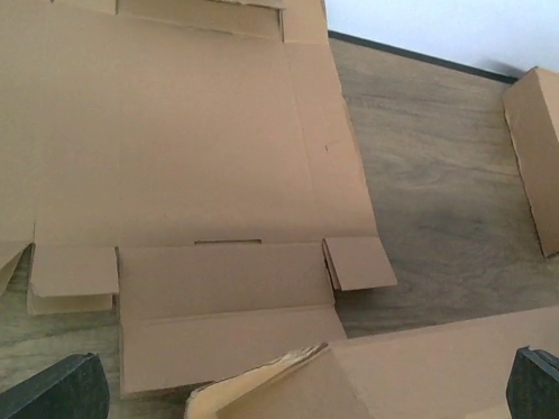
Input: Would a 0.2 m advance of the TCP along its approach vector fall short of the paper box located at [149, 115]?
(a) Yes
(b) No
Output: a
Input: How far left or right should I steer the arm to line up with the paper box located at [149, 115]?
(a) 0.147 m left
(b) 0.147 m right
Output: a
